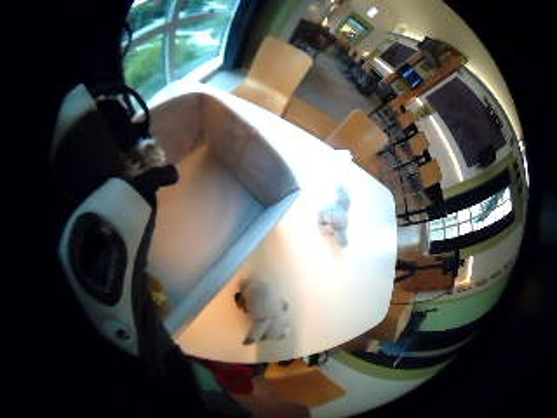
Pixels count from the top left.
In this image, the depth of pixel 164,225 is roughly 19.0 cm.
The distance from the camera to pixel 239,307 is 21.1 cm.
Pixel 208,229 is at a depth of 23.0 cm.
The photo places pixel 324,256 at a depth of 33.6 cm.
